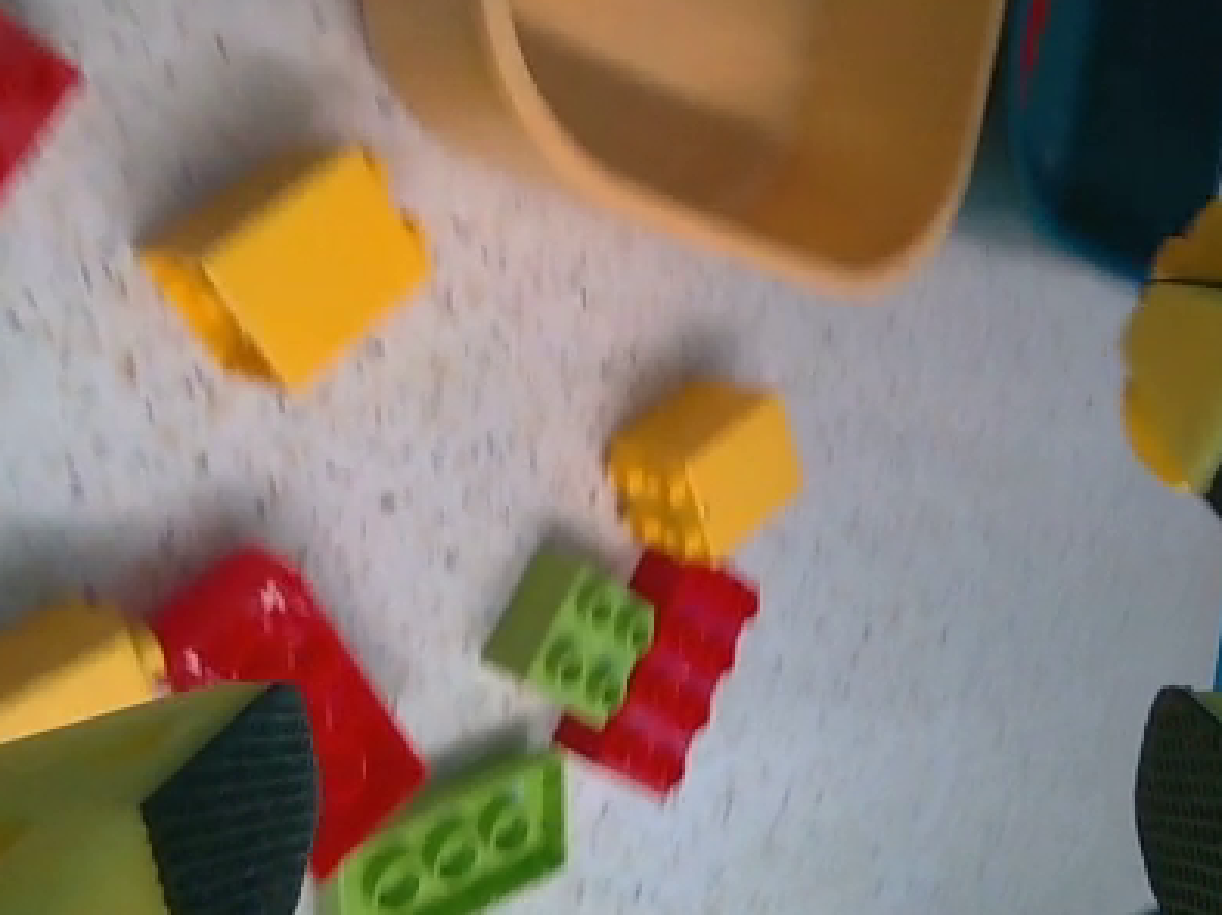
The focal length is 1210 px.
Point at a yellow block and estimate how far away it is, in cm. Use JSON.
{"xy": [286, 268], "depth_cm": 22.4}
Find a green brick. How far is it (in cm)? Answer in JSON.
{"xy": [479, 835], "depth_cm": 29.6}
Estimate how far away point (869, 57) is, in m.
0.346
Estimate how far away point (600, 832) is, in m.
0.338
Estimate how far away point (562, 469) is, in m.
0.316
